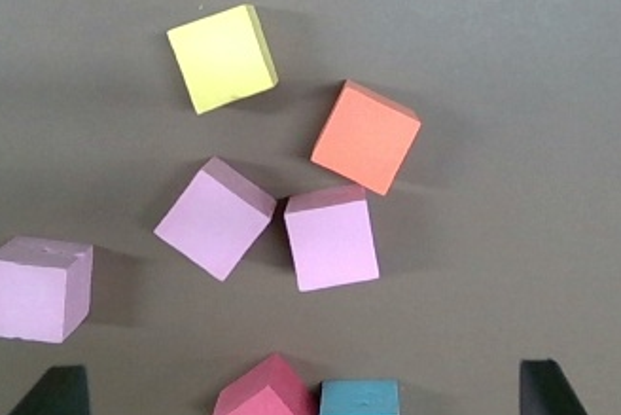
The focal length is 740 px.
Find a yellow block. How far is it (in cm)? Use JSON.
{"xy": [222, 54], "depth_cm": 51.6}
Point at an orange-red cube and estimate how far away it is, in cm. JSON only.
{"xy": [364, 141], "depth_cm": 52.2}
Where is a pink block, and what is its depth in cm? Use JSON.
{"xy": [36, 277], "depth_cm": 53.1}
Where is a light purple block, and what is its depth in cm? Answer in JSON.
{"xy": [222, 211], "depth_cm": 52.9}
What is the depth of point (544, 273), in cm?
59.2
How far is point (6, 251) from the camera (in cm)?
55.1
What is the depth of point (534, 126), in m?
0.578
